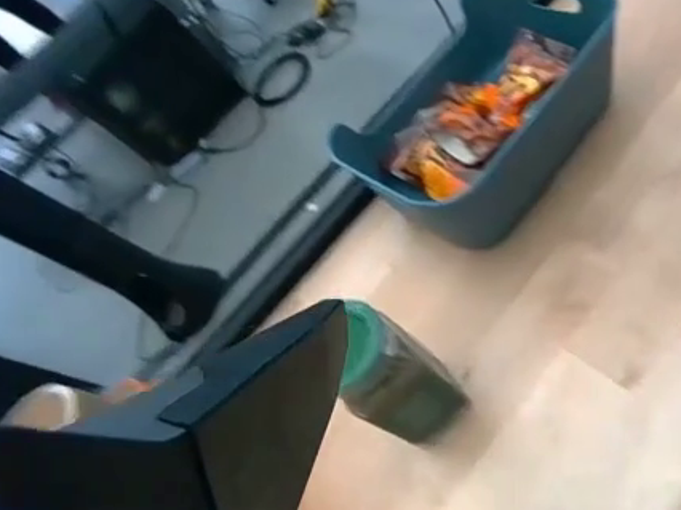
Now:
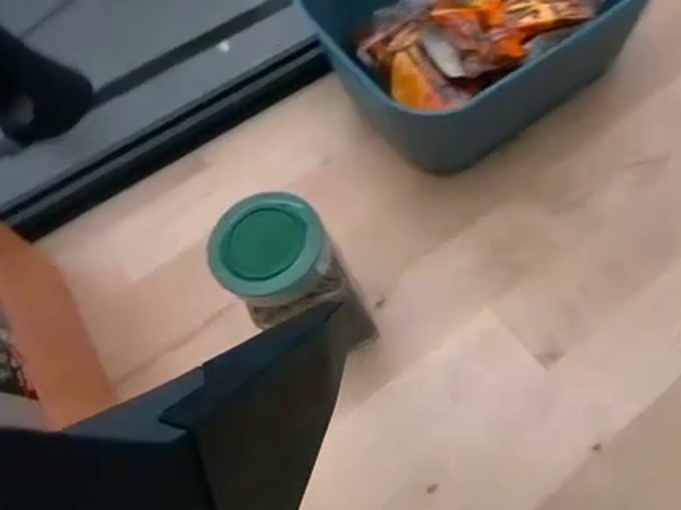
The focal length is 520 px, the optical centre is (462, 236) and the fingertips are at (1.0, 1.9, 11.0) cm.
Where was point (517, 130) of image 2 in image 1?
[542, 186]
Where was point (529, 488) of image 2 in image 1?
out of view
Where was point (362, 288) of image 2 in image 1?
[446, 367]
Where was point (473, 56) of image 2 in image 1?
[479, 141]
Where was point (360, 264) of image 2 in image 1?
[439, 346]
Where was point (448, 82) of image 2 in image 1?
[470, 169]
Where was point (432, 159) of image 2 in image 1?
[473, 236]
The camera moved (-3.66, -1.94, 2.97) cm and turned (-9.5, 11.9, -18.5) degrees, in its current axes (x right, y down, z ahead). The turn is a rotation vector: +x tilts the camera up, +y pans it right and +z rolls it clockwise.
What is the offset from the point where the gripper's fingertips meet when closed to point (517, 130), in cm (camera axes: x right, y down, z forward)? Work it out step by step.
Match in image 1: (542, 186)
Lens distortion: small
Corrected for the turn = (542, 186) rotated by (9.5, -11.9, 18.5) degrees = (462, 111)
Parallax in x = 462 - 517 = -55 px
Pixels from centre = 462 - 462 = 0 px
Depth = (focal length × move right - pixels from centre × move ahead) / parallax = (520 × (-3.66) - 0 × 2.97) / (-55) = (-1903.2 - 0) / (-55) = -1903.2 / (-55) = 34.6 cm
Right of the camera = (x - centre x) × depth / focal length = (517 - 462) × 34.6 / 520 = 3.7 cm
Down from the camera = (y - centre y) × depth / focal length = (130 - 236) × 34.6 / 520 = -7.1 cm
Offset = (right, down, depth) - fingertips = (3.7, -7.1, 34.6) - (1.0, 1.9, 11.0) = (2.7, -9.0, 23.6) cm
Between the fingers? no
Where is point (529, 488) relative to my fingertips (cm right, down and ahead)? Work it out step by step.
Match in image 1: out of view, so can't triangulate
Depth ≈ 25.6 cm
Right of the camera = (x - centre x) × depth / focal length = (529 - 462) × 25.6 / 520 = 3.3 cm
Down from the camera = (y - centre y) × depth / focal length = (488 - 236) × 25.6 / 520 = 12.4 cm
Offset = (right, down, depth) - fingertips = (3.3, 12.4, 25.6) - (1.0, 1.9, 11.0) = (2.3, 10.5, 14.6) cm
Between the fingers? no
